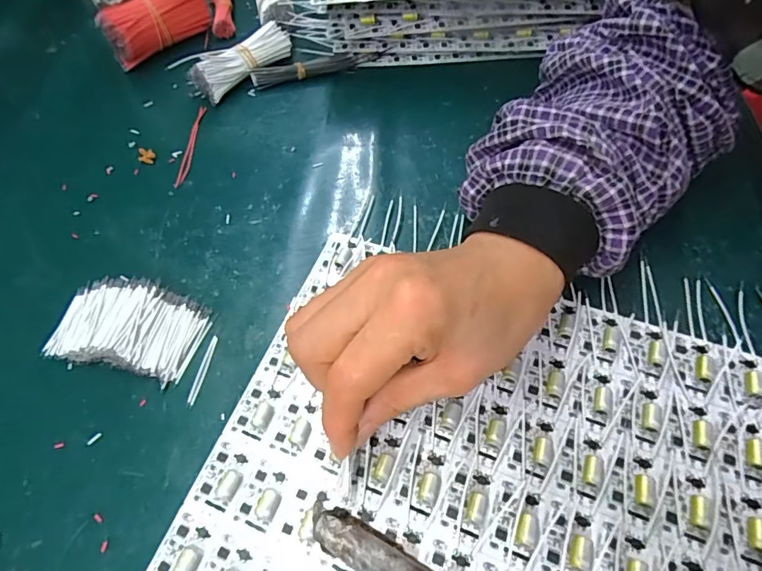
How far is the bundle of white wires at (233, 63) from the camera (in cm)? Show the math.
Endpoints: (193, 94), (286, 32)
True size ~ 9.6 cm
Apparent size = sqrt((286 - 193)**2 + (94 - 32)**2) = 112 px
Focal length ~ 490 px
Depth = focal length * true size / apparent size = 490 * 9.6 / 112 = 42.0 cm
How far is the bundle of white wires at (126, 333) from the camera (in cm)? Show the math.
Endpoints: (67, 308), (200, 344)
True size ~ 8.0 cm
Apparent size = sqrt((200 - 67)**2 + (344 - 308)**2) = 138 px
Depth = focal length * true size / apparent size = 490 * 8.0 / 138 = 28.4 cm
